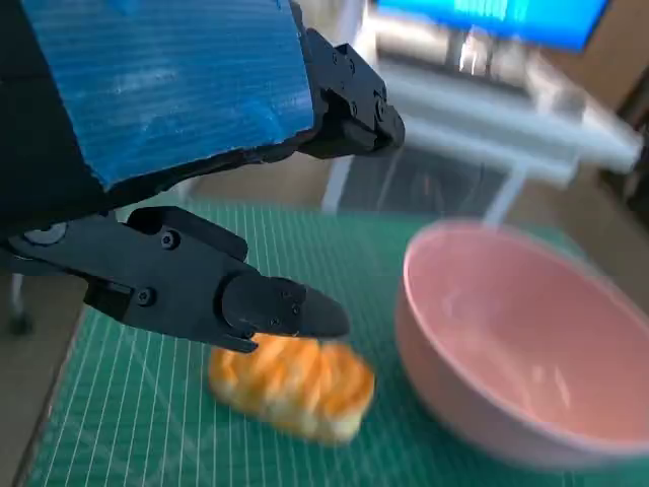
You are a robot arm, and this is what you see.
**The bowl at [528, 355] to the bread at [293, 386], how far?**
Roughly 20.9 cm.

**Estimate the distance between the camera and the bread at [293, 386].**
Roughly 24.1 cm.

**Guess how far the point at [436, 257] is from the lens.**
Roughly 32.5 cm.

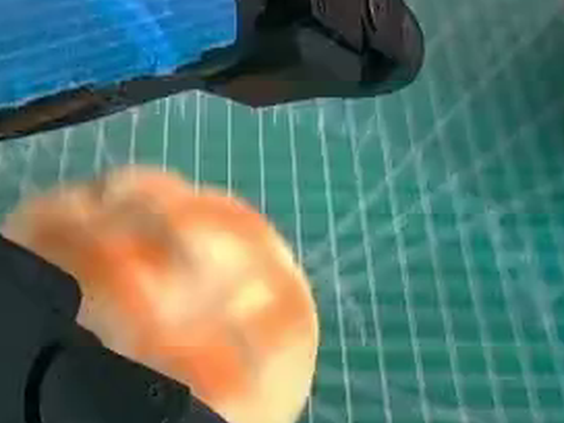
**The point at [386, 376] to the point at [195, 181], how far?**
Roughly 7.7 cm.

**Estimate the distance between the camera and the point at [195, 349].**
Roughly 14.2 cm.

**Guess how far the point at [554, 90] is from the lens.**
Roughly 28.0 cm.

